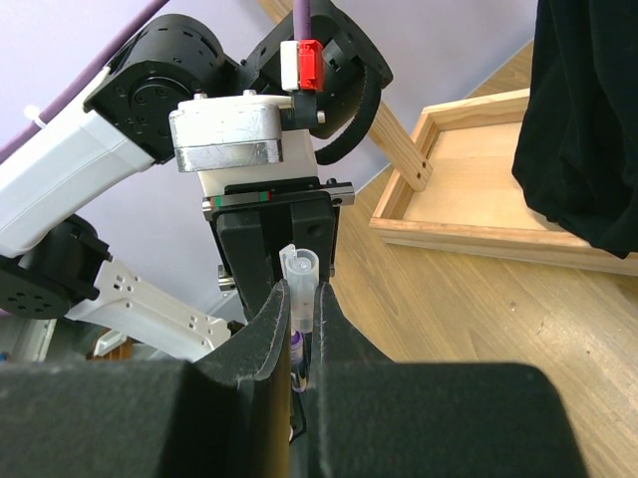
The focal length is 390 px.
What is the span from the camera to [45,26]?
1.577ft

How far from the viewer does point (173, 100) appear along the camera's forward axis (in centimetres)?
21.8

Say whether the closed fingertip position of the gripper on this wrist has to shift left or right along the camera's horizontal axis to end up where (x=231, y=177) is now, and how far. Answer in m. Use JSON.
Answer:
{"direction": "left", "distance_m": 0.040}

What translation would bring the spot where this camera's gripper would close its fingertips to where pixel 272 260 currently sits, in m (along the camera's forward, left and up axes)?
(0.073, 0.022, 0.009)

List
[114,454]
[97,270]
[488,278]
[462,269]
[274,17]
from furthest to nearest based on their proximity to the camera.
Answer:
[462,269] > [488,278] > [274,17] > [97,270] > [114,454]

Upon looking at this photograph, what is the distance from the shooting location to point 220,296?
0.862 m

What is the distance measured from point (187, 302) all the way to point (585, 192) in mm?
753

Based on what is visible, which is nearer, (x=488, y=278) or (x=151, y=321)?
(x=151, y=321)

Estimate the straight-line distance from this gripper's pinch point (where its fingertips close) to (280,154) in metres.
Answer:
0.054

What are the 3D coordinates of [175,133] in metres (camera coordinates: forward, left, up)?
(0.145, 0.054, 0.040)

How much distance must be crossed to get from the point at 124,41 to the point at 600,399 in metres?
0.491

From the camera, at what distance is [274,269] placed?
0.225 m

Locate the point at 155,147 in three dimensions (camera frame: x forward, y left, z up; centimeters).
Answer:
(24.8, 10.6, 5.9)

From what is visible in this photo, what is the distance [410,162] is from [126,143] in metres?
0.440

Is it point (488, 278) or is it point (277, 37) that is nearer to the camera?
point (277, 37)

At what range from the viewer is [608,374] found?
362 mm

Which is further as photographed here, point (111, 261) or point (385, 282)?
point (385, 282)

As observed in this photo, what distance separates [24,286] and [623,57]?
475 millimetres

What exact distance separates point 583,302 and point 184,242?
65.4 centimetres

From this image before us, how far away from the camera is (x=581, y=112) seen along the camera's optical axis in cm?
31.5

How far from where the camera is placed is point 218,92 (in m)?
0.238

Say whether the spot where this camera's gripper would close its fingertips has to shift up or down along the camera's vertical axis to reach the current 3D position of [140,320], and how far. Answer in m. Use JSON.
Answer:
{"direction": "down", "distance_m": 0.068}

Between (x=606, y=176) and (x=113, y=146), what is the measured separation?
0.395 m

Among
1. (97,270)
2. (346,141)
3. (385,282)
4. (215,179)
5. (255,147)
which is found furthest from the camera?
(385,282)

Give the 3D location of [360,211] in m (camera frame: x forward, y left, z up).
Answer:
(0.709, -0.070, 0.053)

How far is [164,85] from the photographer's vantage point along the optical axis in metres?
0.211

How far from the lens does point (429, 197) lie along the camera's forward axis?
0.611m
